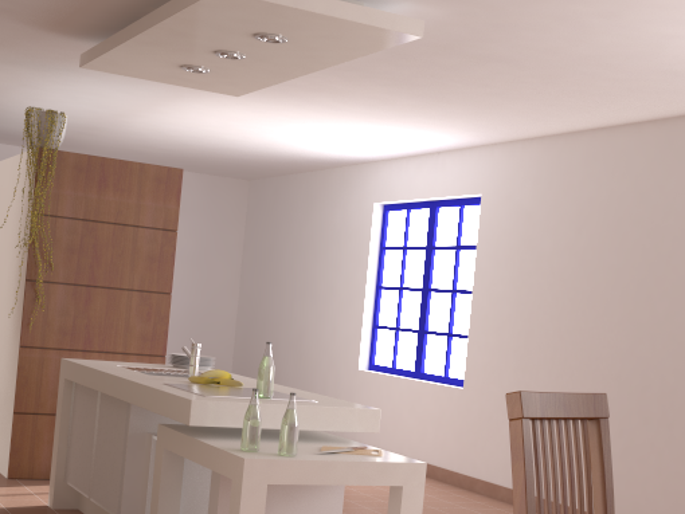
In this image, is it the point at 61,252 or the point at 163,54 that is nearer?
the point at 163,54

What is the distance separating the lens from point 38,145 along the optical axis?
734 centimetres

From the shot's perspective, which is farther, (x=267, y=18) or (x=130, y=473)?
(x=130, y=473)

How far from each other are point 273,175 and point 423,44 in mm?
6496

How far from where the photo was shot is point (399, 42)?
5151mm

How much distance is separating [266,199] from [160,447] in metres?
7.59

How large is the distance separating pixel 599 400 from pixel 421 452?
6596 mm

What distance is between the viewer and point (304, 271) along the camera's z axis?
1142cm

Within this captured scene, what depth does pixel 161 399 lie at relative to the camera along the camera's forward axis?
16.1 feet

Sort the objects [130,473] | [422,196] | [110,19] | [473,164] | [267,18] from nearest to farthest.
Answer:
[267,18] < [130,473] < [110,19] < [473,164] < [422,196]

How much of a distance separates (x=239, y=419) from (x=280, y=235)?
7.44 m

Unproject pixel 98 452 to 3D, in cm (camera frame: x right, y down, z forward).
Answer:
(-118, 96, 584)

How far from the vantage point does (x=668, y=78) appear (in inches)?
232

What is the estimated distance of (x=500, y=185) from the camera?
8480mm

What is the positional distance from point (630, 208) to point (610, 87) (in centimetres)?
112

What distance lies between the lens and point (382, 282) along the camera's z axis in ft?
33.5

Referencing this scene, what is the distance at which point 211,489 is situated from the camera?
4696 millimetres

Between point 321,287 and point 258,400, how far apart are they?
621cm

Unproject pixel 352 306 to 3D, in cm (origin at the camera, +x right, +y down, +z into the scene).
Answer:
(9, 44, 1040)

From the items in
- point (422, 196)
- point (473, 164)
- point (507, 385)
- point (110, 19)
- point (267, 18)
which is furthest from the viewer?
point (422, 196)

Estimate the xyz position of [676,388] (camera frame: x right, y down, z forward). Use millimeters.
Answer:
(1887, 742, 6593)

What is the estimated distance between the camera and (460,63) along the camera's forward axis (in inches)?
240

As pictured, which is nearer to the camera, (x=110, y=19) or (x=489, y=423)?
(x=110, y=19)
